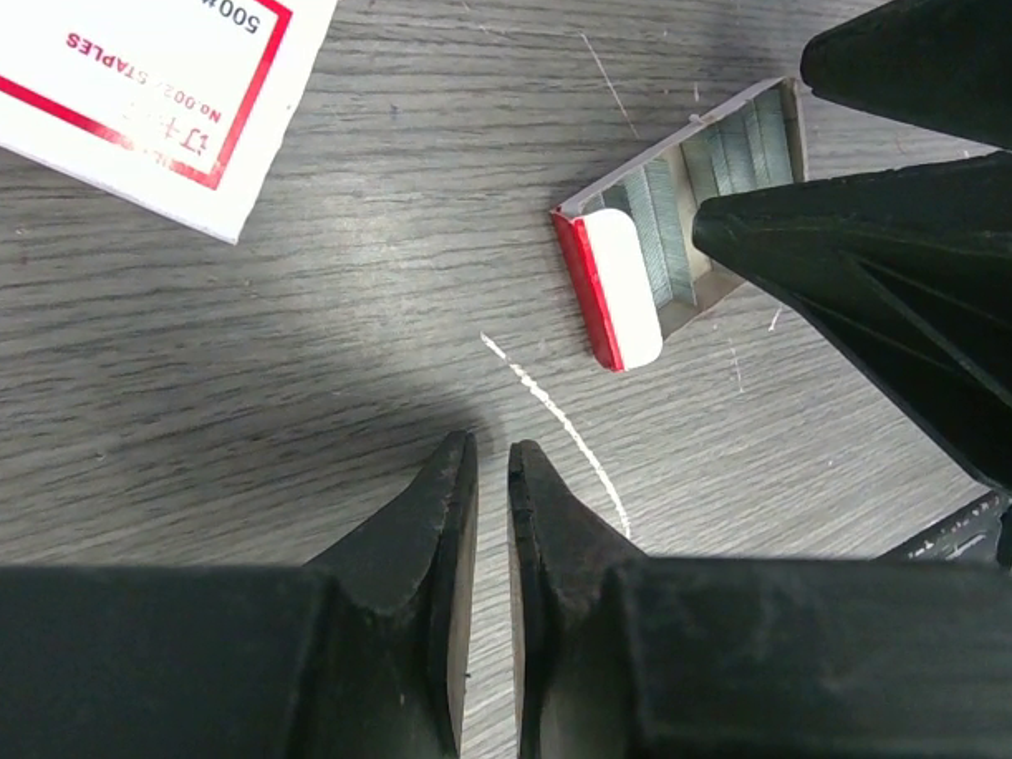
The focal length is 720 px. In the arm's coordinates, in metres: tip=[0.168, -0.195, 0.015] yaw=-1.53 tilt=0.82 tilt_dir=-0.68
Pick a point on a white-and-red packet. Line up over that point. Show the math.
White-and-red packet: at (120, 68)
Spot straight below the gripper: (472, 444)
Gap right in the image ≈ -0.061 m
Gap up in the image ≈ 0.071 m
Image right, in the arm's axes = (cos(yaw), sin(yaw)) = (cos(-1.53), sin(-1.53)) = (0.041, -0.999)
Image up, in the arm's axes = (-sin(yaw), cos(yaw)) = (0.999, 0.041)
Move = gap right * image right + gap up * image up = -0.061 * (0.041, -0.999) + 0.071 * (0.999, 0.041) = (0.068, 0.064) m
Target = tip + move = (0.168, -0.195) + (0.068, 0.064) = (0.236, -0.131) m
Distance to move = sqrt(0.068^2 + 0.064^2) = 0.093 m
Lined up already (within 0.02 m)? 0.093 >= 0.02, so no
